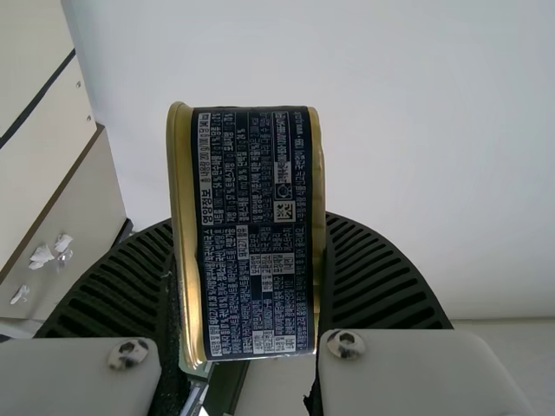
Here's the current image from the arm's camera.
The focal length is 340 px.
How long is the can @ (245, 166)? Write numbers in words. Eight centimetres
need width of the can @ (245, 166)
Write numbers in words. Five centimetres
